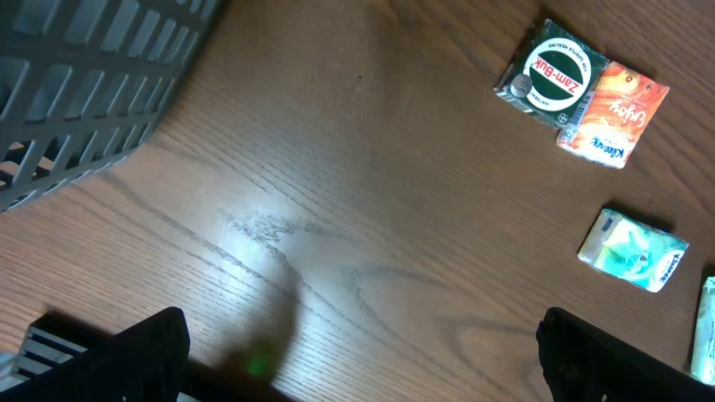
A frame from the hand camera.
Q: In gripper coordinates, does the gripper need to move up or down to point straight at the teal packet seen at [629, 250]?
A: down
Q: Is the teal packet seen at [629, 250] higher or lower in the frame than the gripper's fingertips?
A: higher
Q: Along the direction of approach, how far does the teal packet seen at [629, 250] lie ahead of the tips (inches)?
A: 7.7 in
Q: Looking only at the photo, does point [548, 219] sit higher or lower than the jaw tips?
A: higher
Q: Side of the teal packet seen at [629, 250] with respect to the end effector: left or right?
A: right
